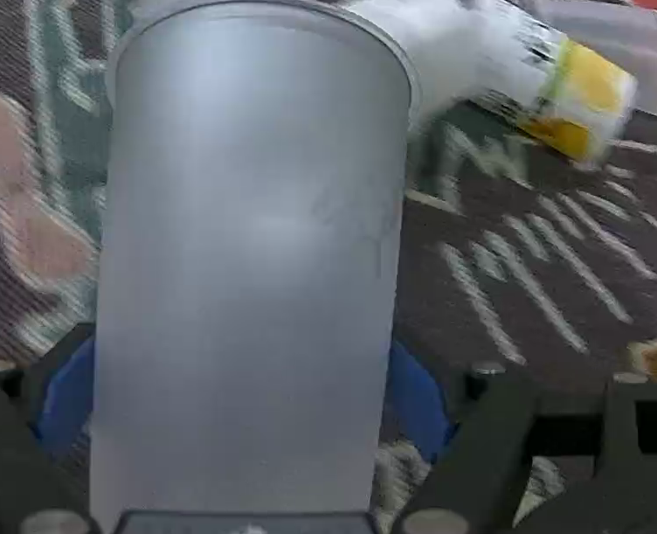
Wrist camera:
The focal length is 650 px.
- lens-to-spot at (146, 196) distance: 121 mm.
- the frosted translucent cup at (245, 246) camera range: 117 mm.
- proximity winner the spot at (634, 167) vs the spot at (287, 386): The spot at (287, 386).
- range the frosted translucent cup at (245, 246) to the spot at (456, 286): 192 mm.
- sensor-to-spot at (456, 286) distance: 294 mm.
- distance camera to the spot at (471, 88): 327 mm.
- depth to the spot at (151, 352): 117 mm.
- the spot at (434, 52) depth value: 278 mm.
